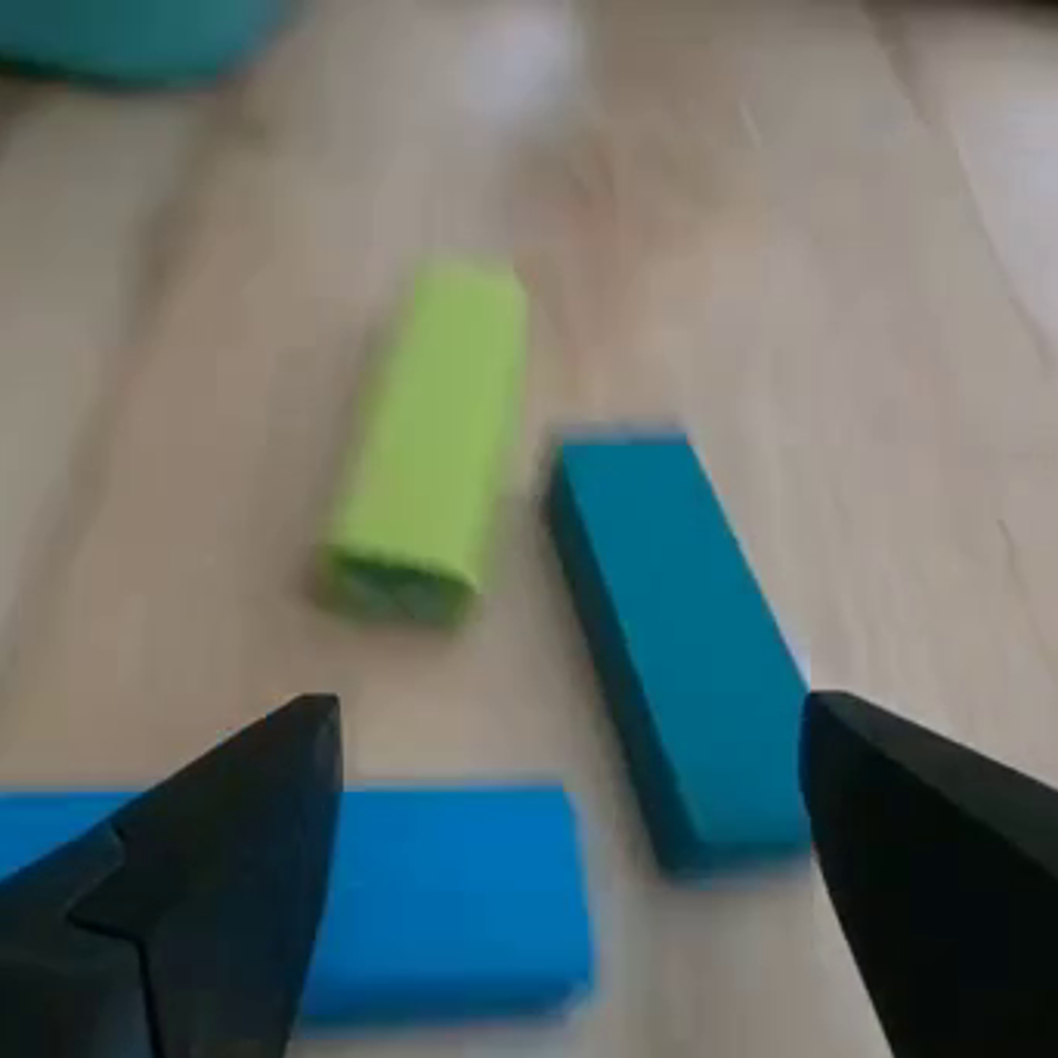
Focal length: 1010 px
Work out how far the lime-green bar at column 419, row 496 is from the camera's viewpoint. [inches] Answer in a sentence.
The lime-green bar at column 419, row 496 appears at a camera distance of 6.1 inches.
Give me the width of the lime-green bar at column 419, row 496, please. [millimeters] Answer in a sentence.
The real-world width of the lime-green bar at column 419, row 496 is close to 23 millimeters.
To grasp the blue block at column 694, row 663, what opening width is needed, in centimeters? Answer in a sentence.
The blue block at column 694, row 663 has a width of 2.7 centimeters.
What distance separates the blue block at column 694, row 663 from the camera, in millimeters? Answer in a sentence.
The blue block at column 694, row 663 has a depth from the camera of 142 millimeters.
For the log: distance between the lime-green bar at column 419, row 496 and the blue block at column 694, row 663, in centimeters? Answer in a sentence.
As the crow flies, the lime-green bar at column 419, row 496 to the blue block at column 694, row 663 is 4.8 centimeters.
